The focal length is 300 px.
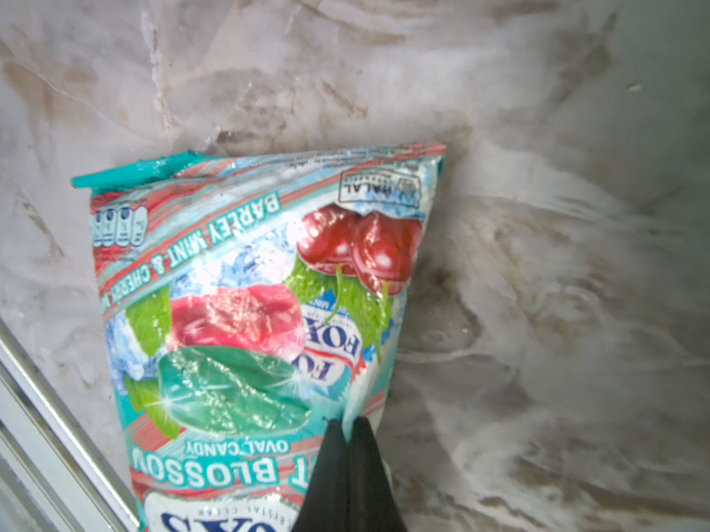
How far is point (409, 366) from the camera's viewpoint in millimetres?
115

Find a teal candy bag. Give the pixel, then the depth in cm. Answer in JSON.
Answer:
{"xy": [243, 322], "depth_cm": 8.4}

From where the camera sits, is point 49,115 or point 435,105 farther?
point 49,115

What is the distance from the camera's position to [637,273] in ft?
0.314

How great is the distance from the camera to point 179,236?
0.280 feet

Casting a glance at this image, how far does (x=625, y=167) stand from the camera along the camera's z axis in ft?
0.300

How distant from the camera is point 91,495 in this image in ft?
0.535

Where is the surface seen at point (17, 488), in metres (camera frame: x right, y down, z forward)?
(-0.199, 0.122, 0.172)

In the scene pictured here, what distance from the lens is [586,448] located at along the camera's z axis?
10.8 cm

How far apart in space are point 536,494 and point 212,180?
0.156m

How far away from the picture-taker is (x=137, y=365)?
0.296 feet

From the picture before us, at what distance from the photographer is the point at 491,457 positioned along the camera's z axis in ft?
0.377

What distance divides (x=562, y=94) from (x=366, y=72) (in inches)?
2.38

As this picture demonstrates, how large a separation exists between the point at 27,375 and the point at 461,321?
0.222m

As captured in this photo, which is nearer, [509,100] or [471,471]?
[509,100]

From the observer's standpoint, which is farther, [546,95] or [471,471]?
[471,471]

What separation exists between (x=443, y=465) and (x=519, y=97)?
0.126 meters

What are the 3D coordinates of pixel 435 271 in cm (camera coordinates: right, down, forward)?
(2.9, 0.2, 10.7)
